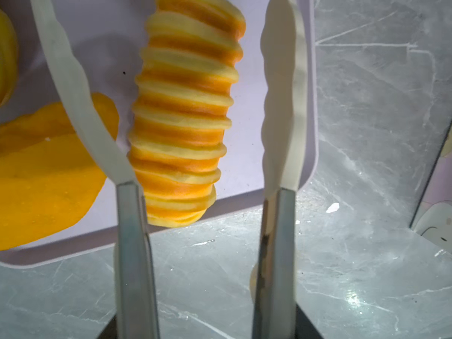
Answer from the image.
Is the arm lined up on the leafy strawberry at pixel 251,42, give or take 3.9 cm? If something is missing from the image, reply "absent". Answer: absent
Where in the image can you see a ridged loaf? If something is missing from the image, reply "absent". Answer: 184,104
